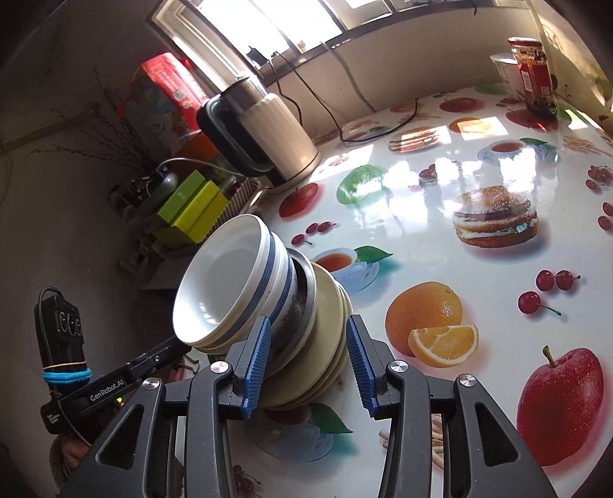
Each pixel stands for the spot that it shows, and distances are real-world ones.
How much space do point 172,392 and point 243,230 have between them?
14.1 cm

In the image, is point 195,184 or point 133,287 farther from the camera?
point 133,287

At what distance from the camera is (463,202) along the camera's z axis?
0.666 ft

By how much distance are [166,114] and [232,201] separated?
1.184 ft

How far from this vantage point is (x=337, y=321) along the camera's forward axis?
0.17 meters

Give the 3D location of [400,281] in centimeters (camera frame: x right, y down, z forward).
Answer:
(8.5, 2.0, 20.0)

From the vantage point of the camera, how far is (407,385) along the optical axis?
64 mm

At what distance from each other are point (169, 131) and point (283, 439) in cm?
75.6

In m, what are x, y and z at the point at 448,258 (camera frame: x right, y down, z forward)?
(0.127, -0.002, 0.183)

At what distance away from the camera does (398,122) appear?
39.1 cm

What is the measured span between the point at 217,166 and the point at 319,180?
34.2cm

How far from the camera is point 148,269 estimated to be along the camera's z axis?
31.22 inches

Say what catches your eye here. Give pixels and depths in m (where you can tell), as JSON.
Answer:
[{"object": "red jar", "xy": [532, 77]}, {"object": "white cup", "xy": [505, 73]}, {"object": "metal bowl", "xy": [307, 295], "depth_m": 0.173}]

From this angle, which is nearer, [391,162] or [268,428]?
[268,428]

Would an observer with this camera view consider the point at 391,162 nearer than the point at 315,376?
No

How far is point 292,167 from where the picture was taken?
0.43 metres

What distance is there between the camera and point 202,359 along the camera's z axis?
0.970 feet

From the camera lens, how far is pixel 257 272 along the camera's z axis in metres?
0.14
